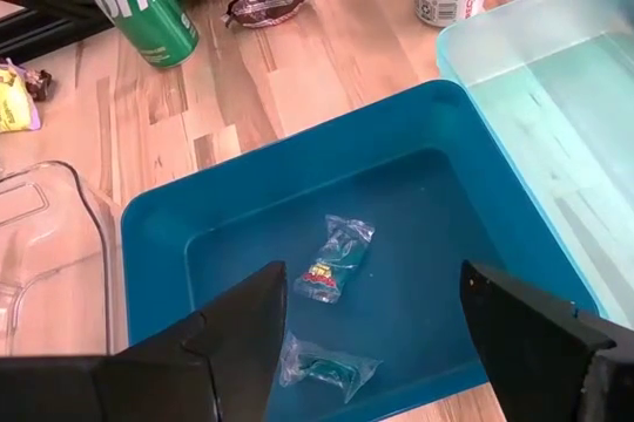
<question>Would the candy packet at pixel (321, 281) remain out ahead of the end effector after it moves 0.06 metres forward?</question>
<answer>yep</answer>
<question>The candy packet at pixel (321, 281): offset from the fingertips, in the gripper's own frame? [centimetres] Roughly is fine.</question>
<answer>left 3; down 9; forward 15</answer>
